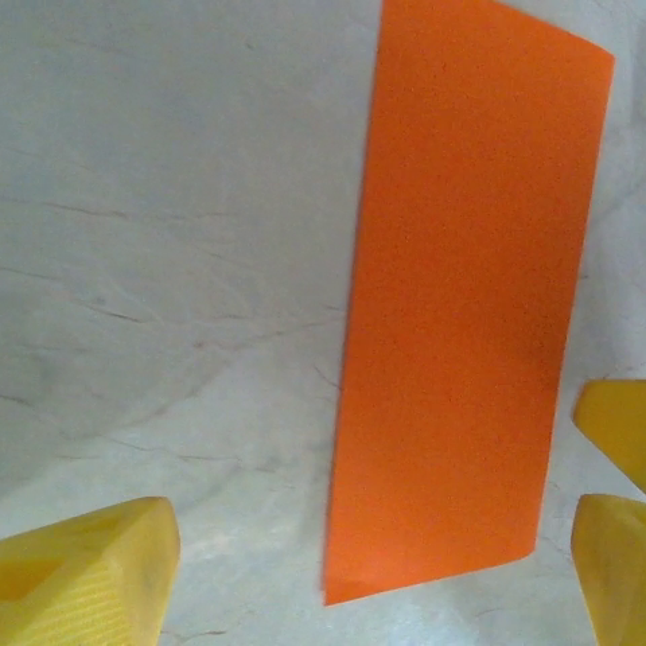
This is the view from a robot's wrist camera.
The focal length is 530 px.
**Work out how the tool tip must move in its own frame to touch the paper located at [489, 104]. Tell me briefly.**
Head 1.6 inches right, 2.4 inches up and 5.1 inches forward.

